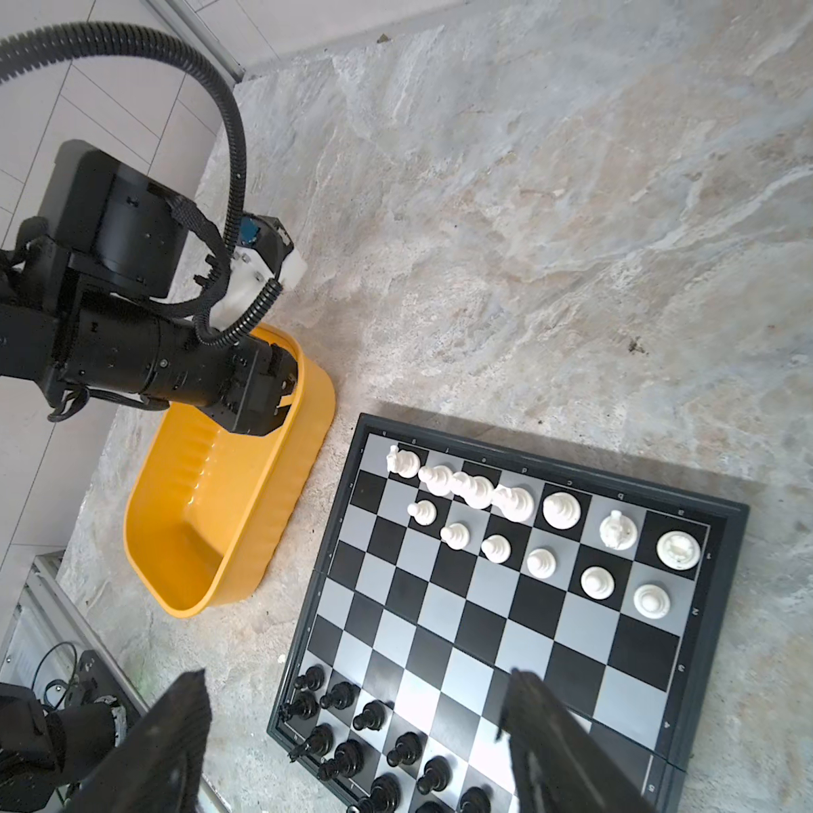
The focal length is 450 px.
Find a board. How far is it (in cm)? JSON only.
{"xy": [420, 622], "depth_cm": 31.0}
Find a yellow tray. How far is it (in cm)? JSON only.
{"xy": [217, 489], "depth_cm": 48.7}
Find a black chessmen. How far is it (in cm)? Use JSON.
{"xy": [433, 780], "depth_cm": 28.0}
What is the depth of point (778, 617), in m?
0.23
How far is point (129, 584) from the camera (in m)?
0.54
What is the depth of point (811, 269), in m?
0.25
